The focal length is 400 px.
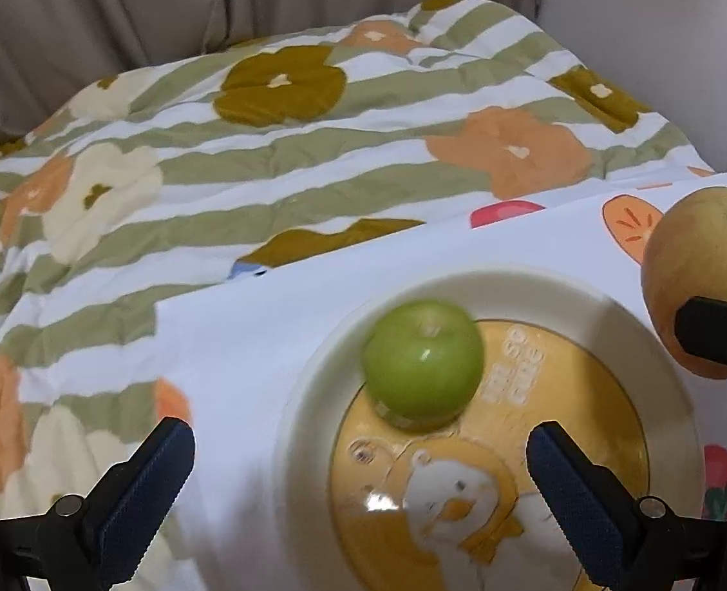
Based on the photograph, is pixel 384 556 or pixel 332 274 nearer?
pixel 384 556

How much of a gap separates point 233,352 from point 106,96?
94.9cm

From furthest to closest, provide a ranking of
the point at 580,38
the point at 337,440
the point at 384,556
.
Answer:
the point at 580,38 > the point at 337,440 > the point at 384,556

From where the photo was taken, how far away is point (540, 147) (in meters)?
0.575

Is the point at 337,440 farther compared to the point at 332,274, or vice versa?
the point at 332,274

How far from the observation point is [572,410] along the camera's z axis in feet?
0.566

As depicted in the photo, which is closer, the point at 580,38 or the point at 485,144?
the point at 485,144

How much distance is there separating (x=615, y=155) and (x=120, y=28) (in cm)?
117.5

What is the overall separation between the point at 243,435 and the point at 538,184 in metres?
0.526

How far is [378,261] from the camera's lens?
0.247m

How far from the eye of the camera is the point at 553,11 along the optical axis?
0.962 metres

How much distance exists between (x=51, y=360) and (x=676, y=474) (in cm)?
65.4

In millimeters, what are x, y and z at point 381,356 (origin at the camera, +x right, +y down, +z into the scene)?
(7, 23, 149)

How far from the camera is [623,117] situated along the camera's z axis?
2.075 ft

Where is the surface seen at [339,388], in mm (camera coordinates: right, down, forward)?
(-11, 41, 172)

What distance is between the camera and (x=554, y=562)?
0.435 ft

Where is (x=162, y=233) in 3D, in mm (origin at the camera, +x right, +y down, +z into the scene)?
(-288, -91, 514)

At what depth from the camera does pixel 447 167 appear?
544mm

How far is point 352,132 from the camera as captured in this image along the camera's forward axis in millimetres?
611

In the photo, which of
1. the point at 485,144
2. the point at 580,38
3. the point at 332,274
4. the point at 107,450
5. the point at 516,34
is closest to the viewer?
the point at 332,274

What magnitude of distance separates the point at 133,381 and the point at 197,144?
0.414m

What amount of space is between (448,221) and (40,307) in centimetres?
59.5

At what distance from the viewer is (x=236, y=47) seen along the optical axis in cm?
85.6
